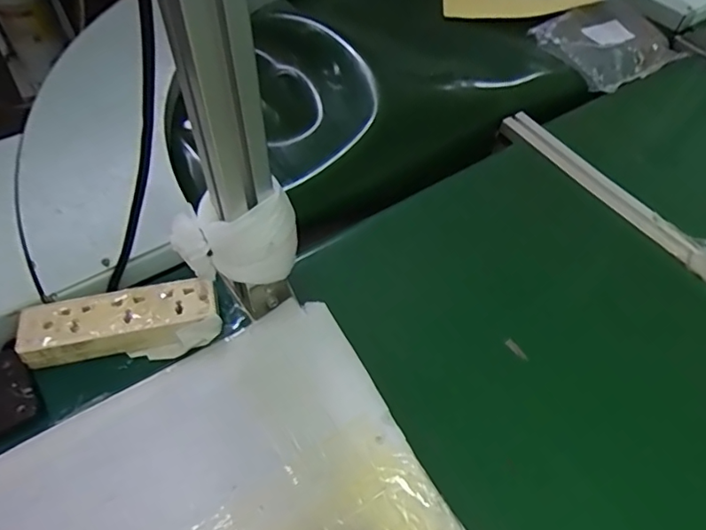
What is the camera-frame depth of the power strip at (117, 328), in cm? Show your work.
Edge pixels: (15, 346), (218, 313)
Real span parallel to the image plane ≈ 19.4 cm
Span in pixels = √((218 − 15)² + (346 − 313)²) = 206 px
Focal length ≈ 540 px
Depth = focal length × real span ÷ span in pixels = 540 × 19.4 ÷ 206 = 50.9 cm
